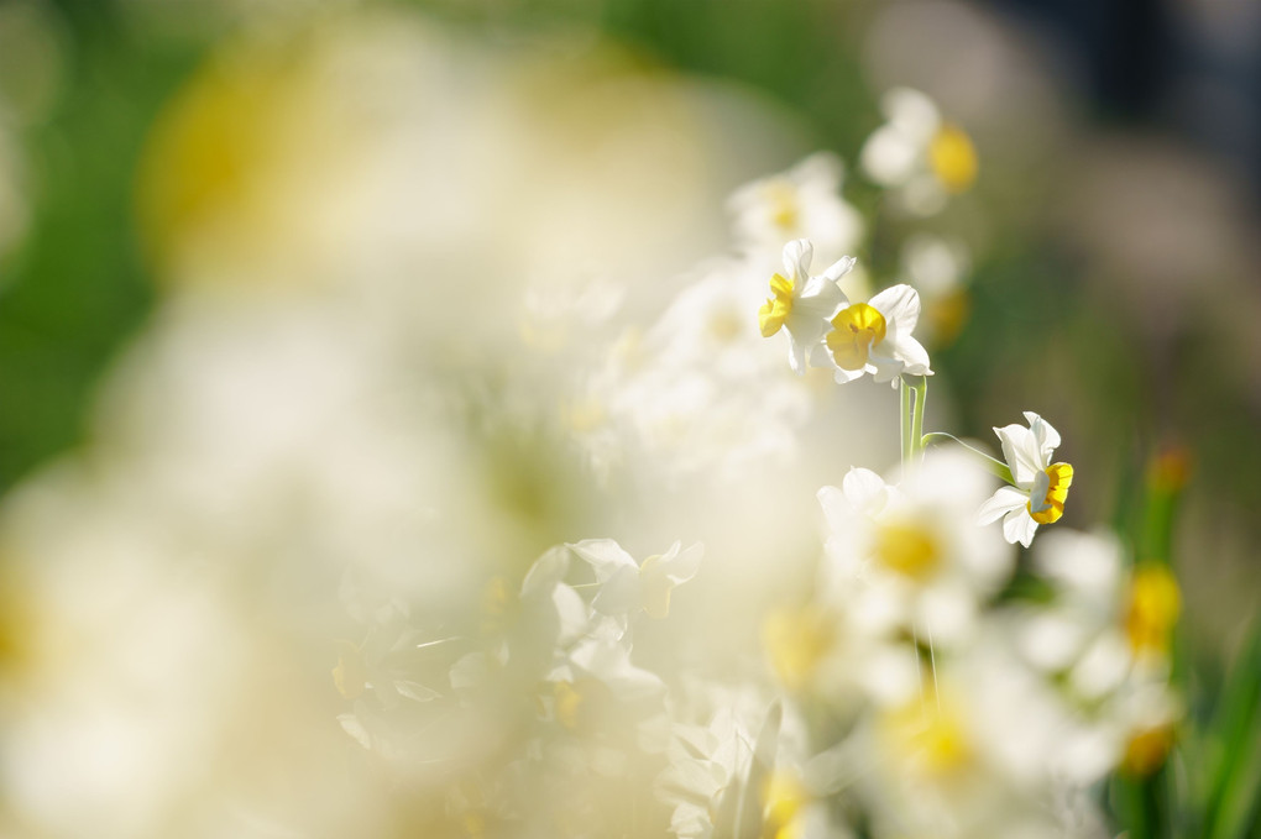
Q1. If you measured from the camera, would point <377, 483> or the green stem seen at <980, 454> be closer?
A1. point <377, 483>

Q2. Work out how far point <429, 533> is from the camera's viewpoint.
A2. 267 millimetres

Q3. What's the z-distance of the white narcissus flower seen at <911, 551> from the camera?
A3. 271 millimetres

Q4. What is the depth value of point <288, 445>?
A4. 245 millimetres

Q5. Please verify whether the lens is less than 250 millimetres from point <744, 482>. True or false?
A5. false

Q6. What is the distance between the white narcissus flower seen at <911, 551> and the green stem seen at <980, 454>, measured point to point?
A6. 40 millimetres

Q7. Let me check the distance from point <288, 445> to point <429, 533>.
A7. 35 millimetres

